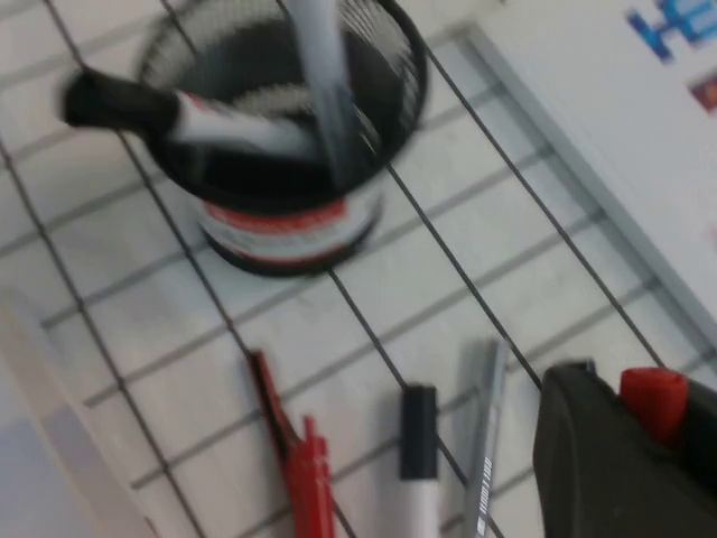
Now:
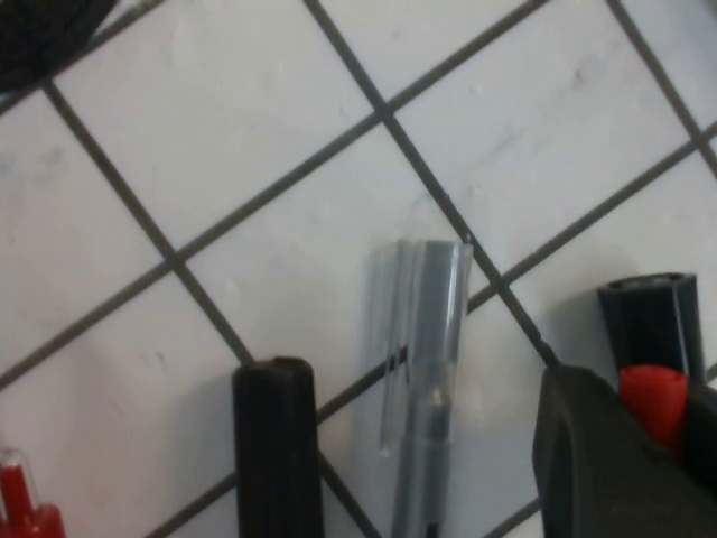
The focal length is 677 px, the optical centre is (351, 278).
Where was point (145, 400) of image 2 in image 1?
[360, 403]
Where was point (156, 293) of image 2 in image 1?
[367, 355]
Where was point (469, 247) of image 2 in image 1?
[507, 341]
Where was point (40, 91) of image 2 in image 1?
[327, 275]
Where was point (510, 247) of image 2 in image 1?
[526, 344]
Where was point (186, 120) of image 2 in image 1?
[384, 283]
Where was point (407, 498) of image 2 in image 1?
[479, 455]
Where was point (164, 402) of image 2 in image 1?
[368, 405]
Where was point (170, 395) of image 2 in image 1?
[371, 401]
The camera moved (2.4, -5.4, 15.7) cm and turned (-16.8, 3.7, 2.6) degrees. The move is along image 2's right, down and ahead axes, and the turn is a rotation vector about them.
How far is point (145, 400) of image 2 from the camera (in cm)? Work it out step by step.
In image 1: (360, 403)
Lens distortion: small
Corrected for the turn = (360, 403) rotated by (16.8, -3.7, -2.6) degrees = (317, 203)
Shift in y = 203 - 400 = -197 px
Pixels from centre = 203 - 278 = -75 px
Depth = (focal length × move down - pixels from centre × move ahead) / shift = (677 × (-5.4) - (-75) × 15.7) / (-197) = (-3655.8 - (-1177.5)) / (-197) = -2478.3 / (-197) = 12.6 cm
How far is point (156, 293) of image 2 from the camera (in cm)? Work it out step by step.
In image 1: (367, 355)
Lens distortion: small
Corrected for the turn = (367, 355) rotated by (16.8, -3.7, -2.6) degrees = (322, 155)
Shift in x = 322 - 156 = 166 px
Pixels from centre = 322 - 351 = -29 px
Depth = (focal length × move right - pixels from centre × move ahead) / shift = (677 × 2.4 - (-29) × 15.7) / 166 = (1624.8 - (-455.3)) / 166 = 2080.1 / 166 = 12.5 cm
